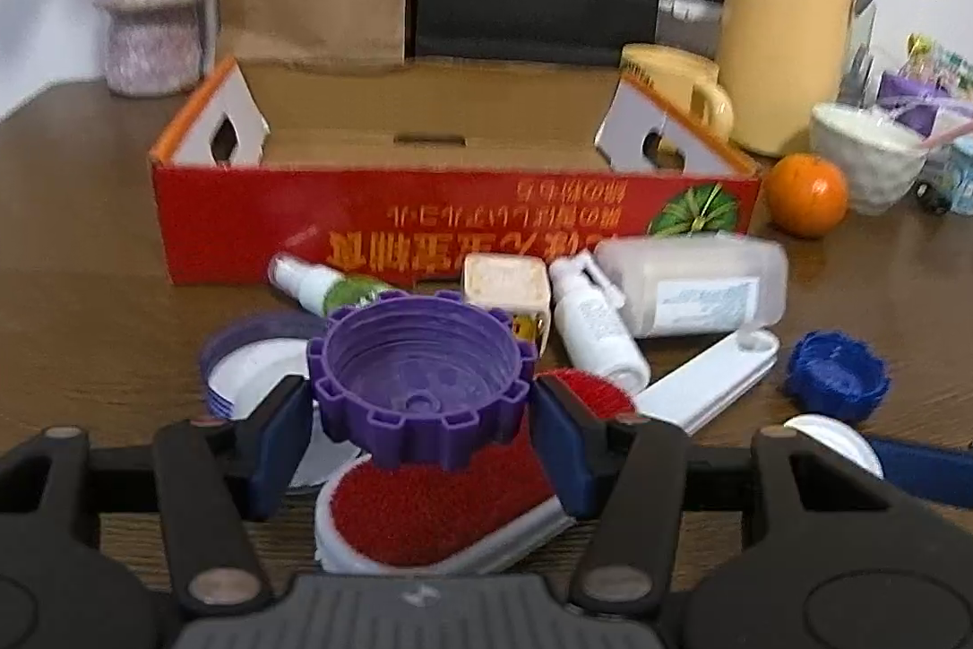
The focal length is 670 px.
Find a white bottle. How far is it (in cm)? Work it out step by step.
Position in the image: (598, 342)
Edges: (562, 340), (619, 317)
Apparent size = sqrt((619 - 562)^2 + (340 - 317)^2) = 61 px
Real size: about 2.8 cm
Distance from the camera = focal length * real size / apparent size = 670 * 2.8 / 61 = 30.8 cm
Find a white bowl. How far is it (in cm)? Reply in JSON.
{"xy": [877, 152], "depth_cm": 45.3}
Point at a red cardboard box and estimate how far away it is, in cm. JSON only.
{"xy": [394, 173], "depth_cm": 32.2}
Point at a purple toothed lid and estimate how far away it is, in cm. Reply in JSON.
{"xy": [415, 379], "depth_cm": 16.1}
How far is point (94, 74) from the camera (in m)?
0.749
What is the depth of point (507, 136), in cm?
56.1
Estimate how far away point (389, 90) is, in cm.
53.6
